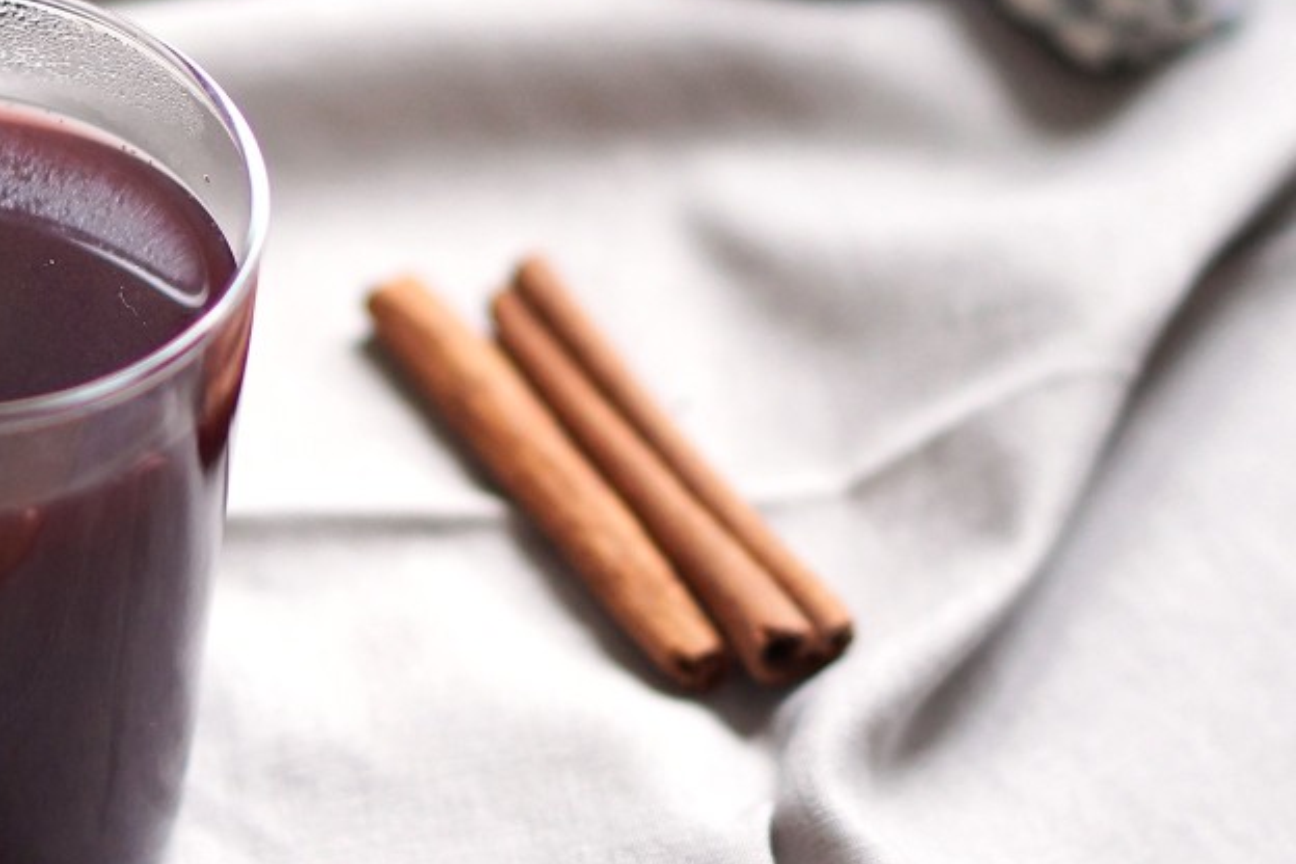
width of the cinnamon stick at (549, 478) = 0.012 m.
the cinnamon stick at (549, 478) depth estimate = 0.489 m.
